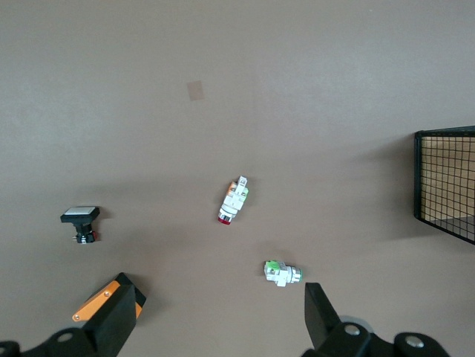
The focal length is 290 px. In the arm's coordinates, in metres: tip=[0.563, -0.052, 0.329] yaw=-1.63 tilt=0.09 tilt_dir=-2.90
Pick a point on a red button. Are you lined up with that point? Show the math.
Red button: at (234, 201)
Spot straight below the gripper: (228, 183)
Gap right in the picture ≈ 0.008 m
Gap up in the picture ≈ -0.022 m
Picture right, in the arm's axes = (cos(yaw), sin(yaw)) = (cos(-1.63), sin(-1.63)) = (-0.059, -0.998)
Picture up, in the arm's axes = (-sin(yaw), cos(yaw)) = (0.998, -0.059)
Move = gap right × picture right + gap up × picture up = 0.008 × (-0.059, -0.998) + (-0.022) × (0.998, -0.059) = (-0.022, -0.007) m
Target = tip + move = (0.563, -0.052) + (-0.022, -0.007) = (0.541, -0.059) m
Distance to move = √((-0.022)² + (-0.007)²) = 0.023 m
Lined up (within 0.02 m)? 0.023 ≥ 0.02, so no
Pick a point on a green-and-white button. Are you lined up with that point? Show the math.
Green-and-white button: at (282, 273)
Spot straight below the gripper: (228, 183)
Gap right in the picture ≈ 0.087 m
Gap up in the picture ≈ -0.150 m
Picture right, in the arm's axes = (cos(yaw), sin(yaw)) = (cos(-1.63), sin(-1.63)) = (-0.059, -0.998)
Picture up, in the arm's axes = (-sin(yaw), cos(yaw)) = (0.998, -0.059)
Move = gap right × picture right + gap up × picture up = 0.087 × (-0.059, -0.998) + (-0.150) × (0.998, -0.059) = (-0.155, -0.078) m
Target = tip + move = (0.563, -0.052) + (-0.155, -0.078) = (0.408, -0.130) m
Distance to move = √((-0.155)² + (-0.078)²) = 0.174 m
Lined up (within 0.02 m)? 0.174 ≥ 0.02, so no
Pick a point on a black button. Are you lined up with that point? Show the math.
Black button: at (80, 222)
Spot straight below the gripper: (228, 183)
Gap right in the picture ≈ -0.240 m
Gap up in the picture ≈ -0.050 m
Picture right, in the arm's axes = (cos(yaw), sin(yaw)) = (cos(-1.63), sin(-1.63)) = (-0.059, -0.998)
Picture up, in the arm's axes = (-sin(yaw), cos(yaw)) = (0.998, -0.059)
Move = gap right × picture right + gap up × picture up = -0.240 × (-0.059, -0.998) + (-0.050) × (0.998, -0.059) = (-0.036, 0.242) m
Target = tip + move = (0.563, -0.052) + (-0.036, 0.242) = (0.527, 0.190) m
Distance to move = √((-0.036)² + 0.242²) = 0.245 m
Lined up (within 0.02 m)? 0.245 ≥ 0.02, so no
